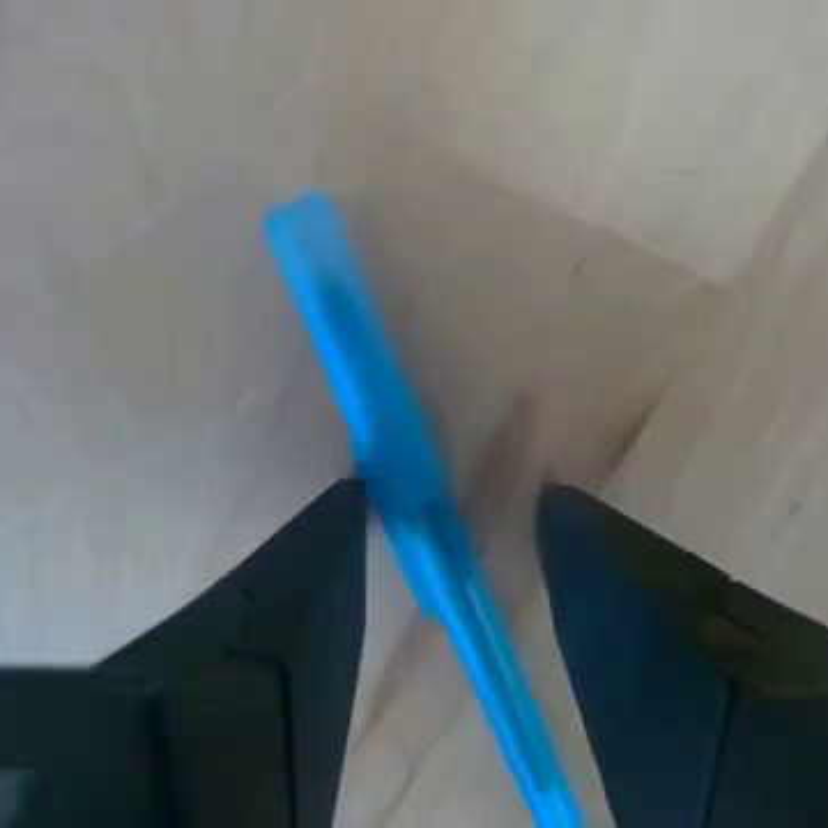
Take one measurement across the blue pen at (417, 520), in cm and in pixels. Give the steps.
True size ~ 1.1 cm
Opposite edges: (385, 533), (456, 505)
Size in the image = sqrt((456 - 385)**2 + (533 - 505)**2) = 76 px
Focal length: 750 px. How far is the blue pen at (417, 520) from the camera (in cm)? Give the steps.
Depth = focal length * true size / size in the image = 750 * 1.1 / 76 = 10.9 cm
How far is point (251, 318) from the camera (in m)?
0.098
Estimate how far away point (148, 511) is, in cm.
10.9
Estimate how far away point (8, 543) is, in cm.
11.1
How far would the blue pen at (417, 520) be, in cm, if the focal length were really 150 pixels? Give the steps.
Depth = focal length * true size / size in the image = 150 * 1.1 / 76 = 2.2 cm
